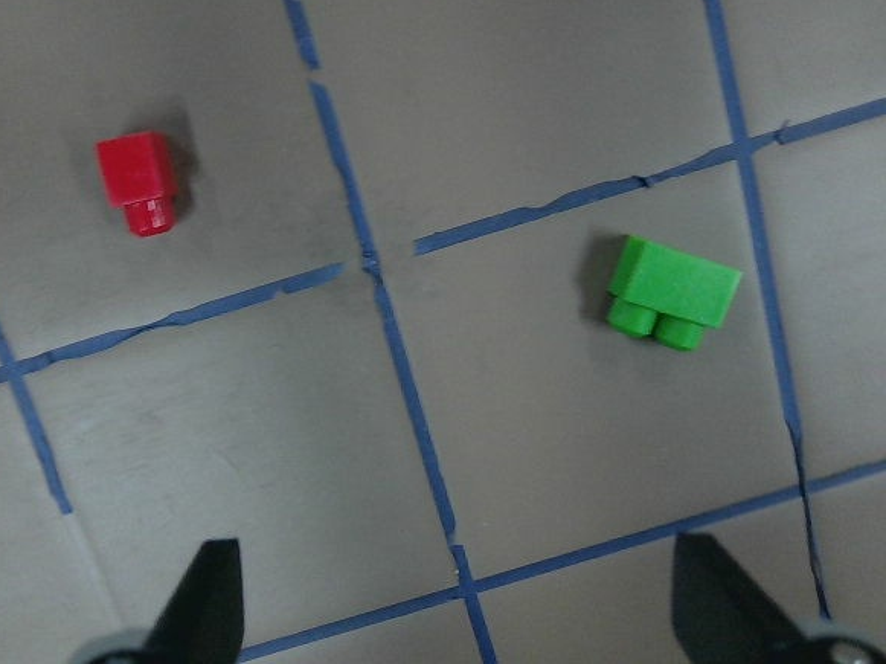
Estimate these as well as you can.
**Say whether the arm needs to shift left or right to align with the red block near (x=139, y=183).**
The answer is left.

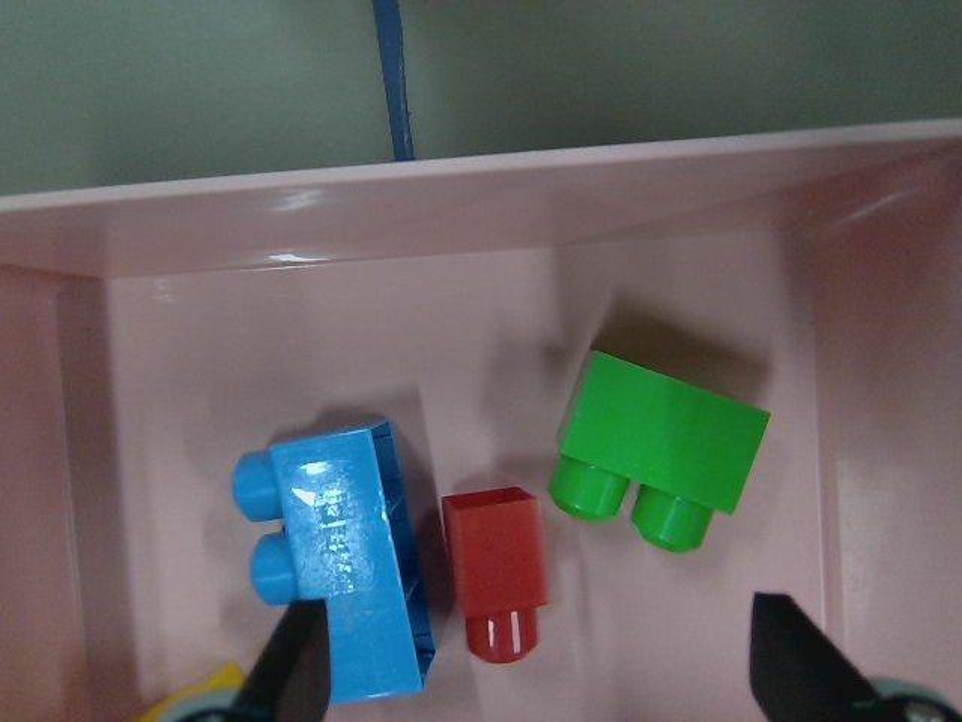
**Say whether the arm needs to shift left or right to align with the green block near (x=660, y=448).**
The answer is right.

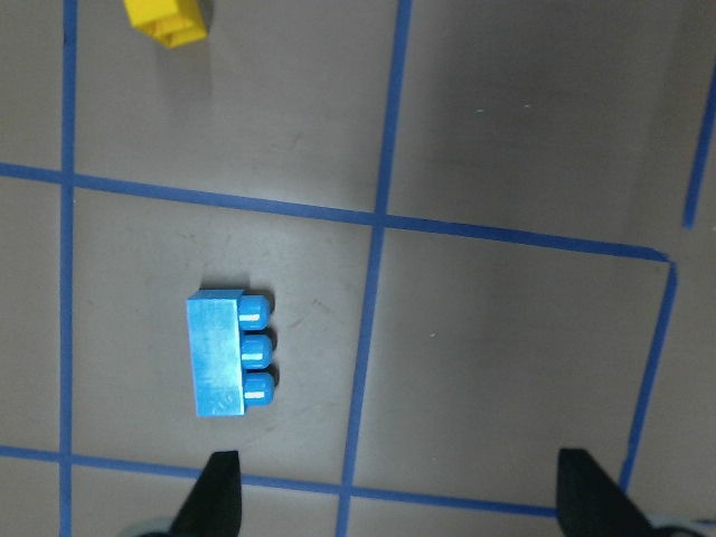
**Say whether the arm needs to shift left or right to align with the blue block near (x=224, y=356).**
The answer is left.

